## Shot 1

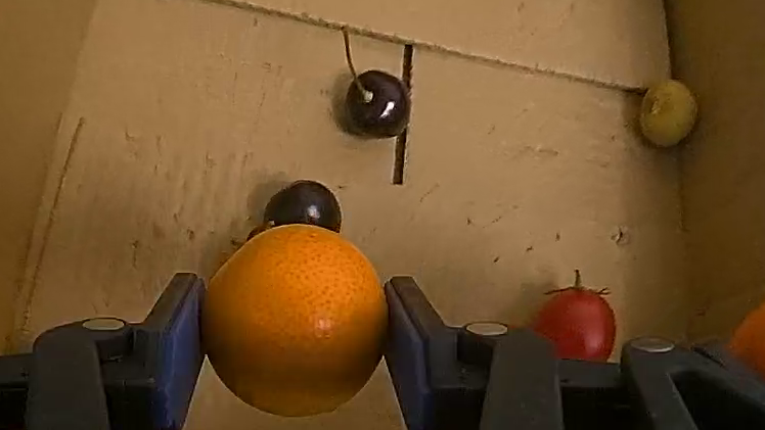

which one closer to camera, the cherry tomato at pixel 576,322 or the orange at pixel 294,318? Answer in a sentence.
Comparing how far the cherry tomato at pixel 576,322 and the orange at pixel 294,318 are from the camera, the nearer is the orange.
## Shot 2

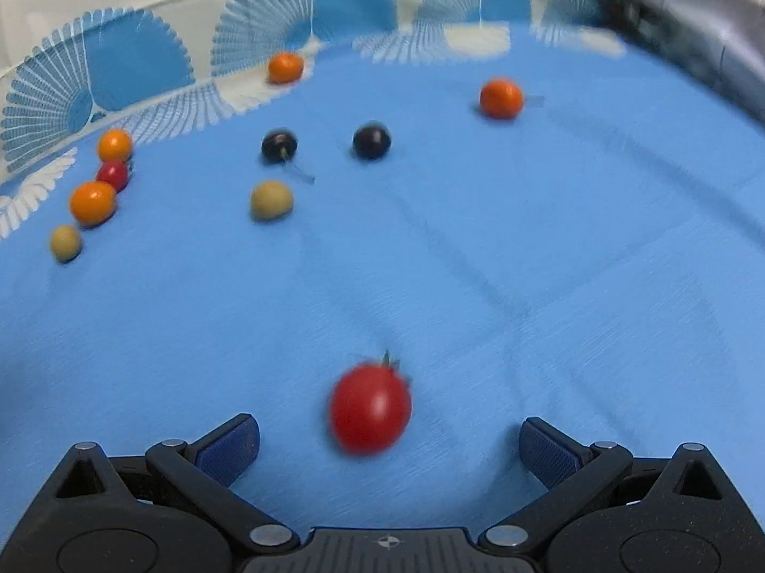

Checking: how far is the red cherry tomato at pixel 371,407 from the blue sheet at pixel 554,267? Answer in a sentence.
A string stretched from the red cherry tomato at pixel 371,407 to the blue sheet at pixel 554,267 would measure 0.13 m.
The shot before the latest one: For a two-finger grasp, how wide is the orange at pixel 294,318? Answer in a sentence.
A gripper closing on the orange at pixel 294,318 needs an opening of about 0.03 m.
